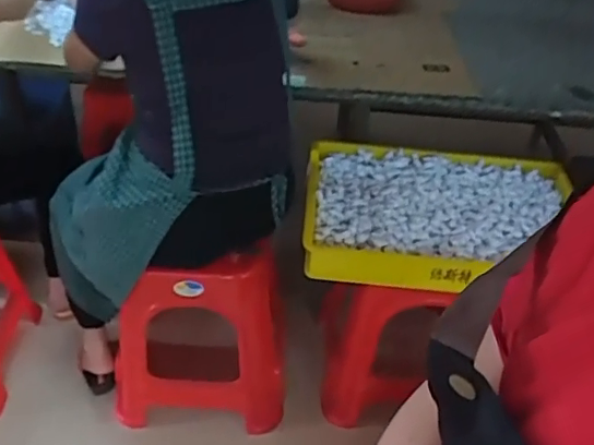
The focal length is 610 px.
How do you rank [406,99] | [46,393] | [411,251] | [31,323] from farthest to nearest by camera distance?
[31,323], [46,393], [406,99], [411,251]

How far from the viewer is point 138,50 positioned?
3.519ft

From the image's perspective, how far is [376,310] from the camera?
1300 mm

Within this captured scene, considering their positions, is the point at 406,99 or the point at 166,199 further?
the point at 406,99

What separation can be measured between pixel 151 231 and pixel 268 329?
381mm

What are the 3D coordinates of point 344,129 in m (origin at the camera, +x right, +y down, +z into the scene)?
(0.138, -0.272, 1.781)

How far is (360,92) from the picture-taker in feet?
4.358

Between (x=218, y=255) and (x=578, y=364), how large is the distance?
3.422 feet

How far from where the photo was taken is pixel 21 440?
1.539m

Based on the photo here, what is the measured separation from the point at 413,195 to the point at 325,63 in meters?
0.363

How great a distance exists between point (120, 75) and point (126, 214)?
41.2 cm

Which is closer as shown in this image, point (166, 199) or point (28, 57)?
point (166, 199)

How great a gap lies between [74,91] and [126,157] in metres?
1.429

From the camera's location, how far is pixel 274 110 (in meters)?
1.297

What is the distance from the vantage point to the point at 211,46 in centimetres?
105.8

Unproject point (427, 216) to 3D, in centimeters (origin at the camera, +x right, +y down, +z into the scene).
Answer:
(27.2, -1.3, 127.5)

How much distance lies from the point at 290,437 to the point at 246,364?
25.2 centimetres

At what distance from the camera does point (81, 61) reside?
4.639 ft

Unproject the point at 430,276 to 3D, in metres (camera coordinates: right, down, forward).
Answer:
(0.261, 0.105, 1.192)

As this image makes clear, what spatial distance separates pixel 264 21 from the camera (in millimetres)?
1073

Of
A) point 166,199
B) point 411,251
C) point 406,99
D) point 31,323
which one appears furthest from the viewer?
point 31,323

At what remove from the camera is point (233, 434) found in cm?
148.5

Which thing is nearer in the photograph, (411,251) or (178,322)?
(411,251)
